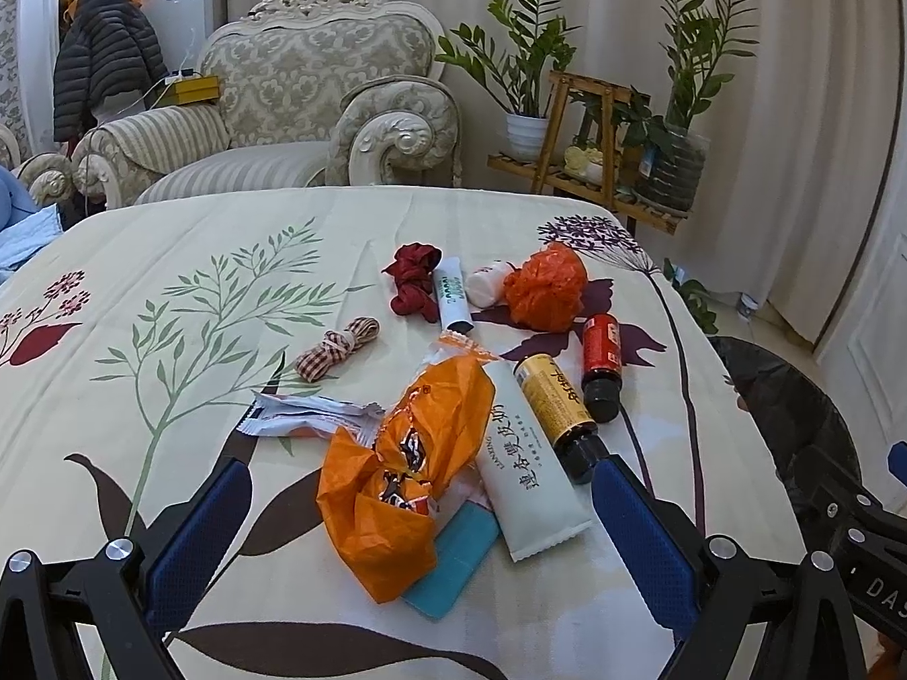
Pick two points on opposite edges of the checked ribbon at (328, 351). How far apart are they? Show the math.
Actual size ≈ 5.6 cm
Endpoints: (298, 374), (374, 318)
Size in pixels = √((374 - 298)² + (374 - 318)²) = 94 px
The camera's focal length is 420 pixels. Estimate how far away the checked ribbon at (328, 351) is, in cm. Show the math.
Distance from the camera = focal length · actual size / size in pixels = 420 · 5.6 / 94 = 25.0 cm
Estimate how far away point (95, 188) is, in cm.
100.7
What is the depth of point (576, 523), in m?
0.150
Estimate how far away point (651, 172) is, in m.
0.841
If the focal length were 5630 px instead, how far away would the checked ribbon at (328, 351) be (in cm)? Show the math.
Distance from the camera = focal length · actual size / size in pixels = 5630 · 5.6 / 94 = 335.4 cm
